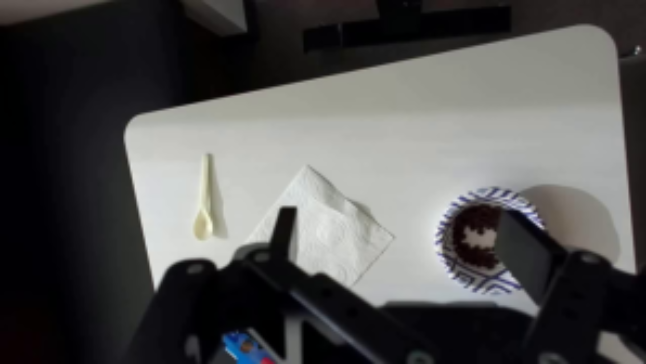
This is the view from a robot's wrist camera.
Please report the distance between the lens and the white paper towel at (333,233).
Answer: approx. 58.9 cm
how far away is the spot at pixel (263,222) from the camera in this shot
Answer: approx. 61.6 cm
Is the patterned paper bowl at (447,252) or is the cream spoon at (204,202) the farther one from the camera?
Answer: the cream spoon
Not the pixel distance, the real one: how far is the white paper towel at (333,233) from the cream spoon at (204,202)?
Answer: approx. 22.8 cm
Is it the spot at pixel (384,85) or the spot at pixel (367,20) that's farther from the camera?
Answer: the spot at pixel (367,20)
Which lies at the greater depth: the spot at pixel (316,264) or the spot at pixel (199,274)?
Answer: the spot at pixel (316,264)
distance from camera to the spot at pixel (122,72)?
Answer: approx. 92.7 cm
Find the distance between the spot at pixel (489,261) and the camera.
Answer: approx. 54.4 cm
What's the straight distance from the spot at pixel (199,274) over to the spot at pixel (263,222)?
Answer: approx. 51.7 cm
